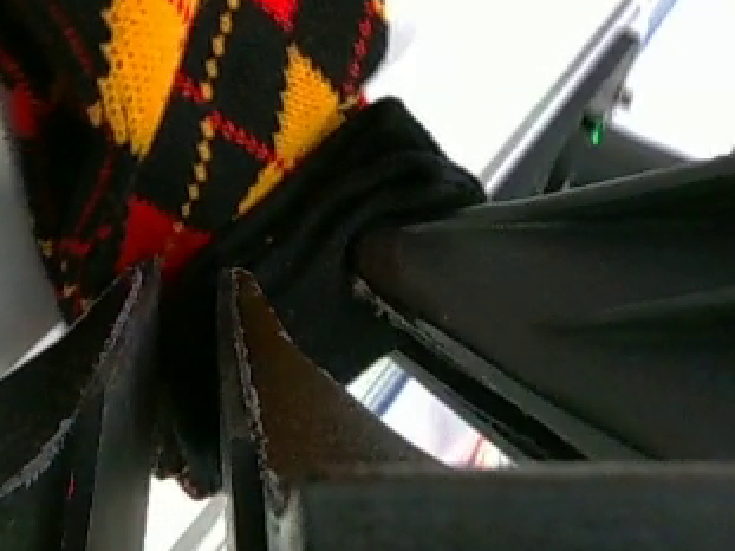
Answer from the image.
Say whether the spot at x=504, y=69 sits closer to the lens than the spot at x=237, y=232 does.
no
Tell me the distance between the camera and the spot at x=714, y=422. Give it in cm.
about 14.8 cm
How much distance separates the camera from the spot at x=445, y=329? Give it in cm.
about 15.7 cm
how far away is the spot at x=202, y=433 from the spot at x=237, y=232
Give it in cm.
about 3.3 cm
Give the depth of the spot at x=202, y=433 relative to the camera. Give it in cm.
about 15.1 cm
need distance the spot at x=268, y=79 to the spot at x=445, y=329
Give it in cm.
about 5.0 cm
